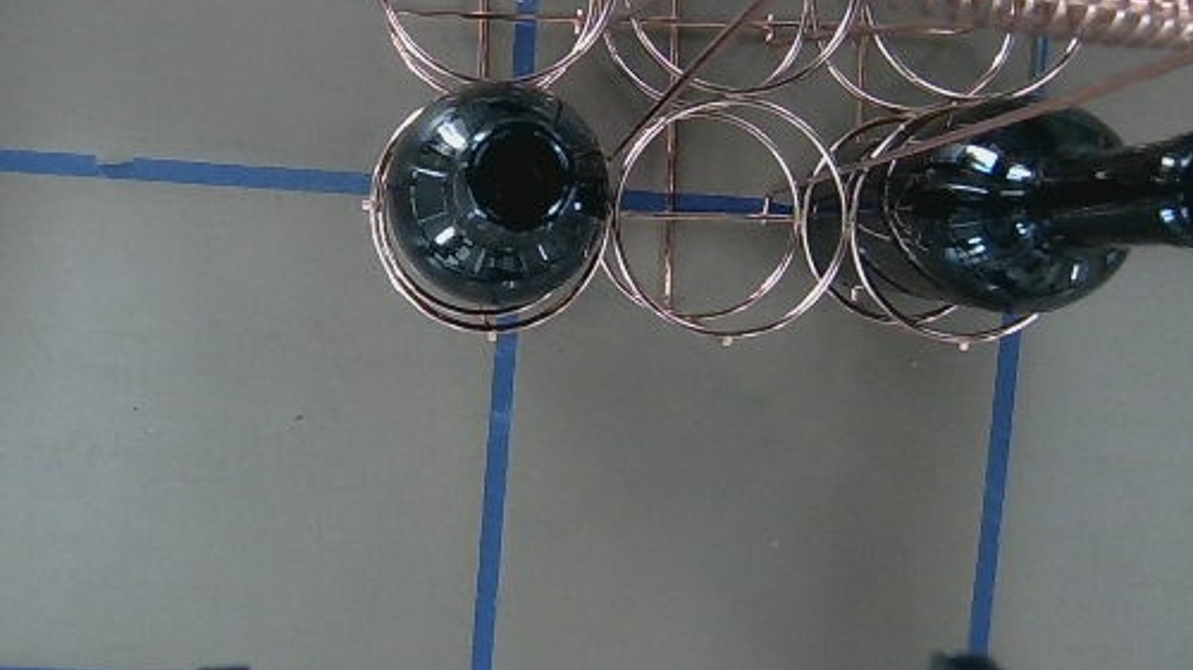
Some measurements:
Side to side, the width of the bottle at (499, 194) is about 0.07 meters.
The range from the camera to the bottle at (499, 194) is 0.25 meters.
